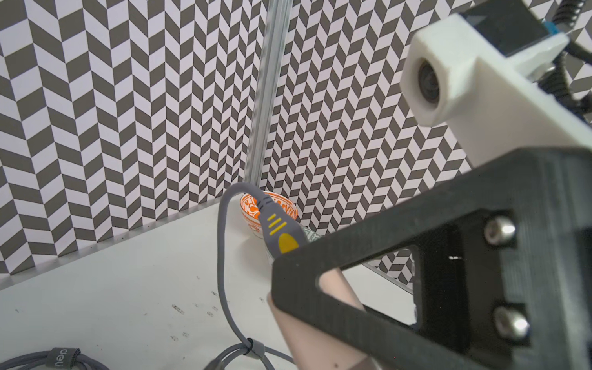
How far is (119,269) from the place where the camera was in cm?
38.5

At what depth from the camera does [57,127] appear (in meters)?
0.327

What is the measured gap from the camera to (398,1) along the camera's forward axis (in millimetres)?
473

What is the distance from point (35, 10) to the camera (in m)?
0.286

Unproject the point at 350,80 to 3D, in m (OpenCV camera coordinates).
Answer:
(0.108, -0.186, 0.533)

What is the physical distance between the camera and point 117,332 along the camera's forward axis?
12.00 inches

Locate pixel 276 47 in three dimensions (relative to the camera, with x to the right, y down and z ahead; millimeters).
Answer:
(-36, -258, 573)

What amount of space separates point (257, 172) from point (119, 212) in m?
0.317

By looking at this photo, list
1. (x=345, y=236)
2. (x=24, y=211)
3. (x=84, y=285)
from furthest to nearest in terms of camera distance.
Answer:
1. (x=84, y=285)
2. (x=24, y=211)
3. (x=345, y=236)

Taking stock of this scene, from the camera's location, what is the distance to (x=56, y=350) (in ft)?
0.865

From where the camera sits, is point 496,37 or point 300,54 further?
point 300,54

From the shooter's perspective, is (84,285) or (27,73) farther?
(84,285)

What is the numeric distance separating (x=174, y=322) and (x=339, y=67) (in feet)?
1.635

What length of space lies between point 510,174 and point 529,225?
0.040ft

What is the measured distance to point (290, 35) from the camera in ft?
1.873

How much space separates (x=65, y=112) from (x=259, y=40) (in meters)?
0.356

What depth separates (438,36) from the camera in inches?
4.36

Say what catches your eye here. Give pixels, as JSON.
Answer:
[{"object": "grey USB cable", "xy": [278, 228]}]
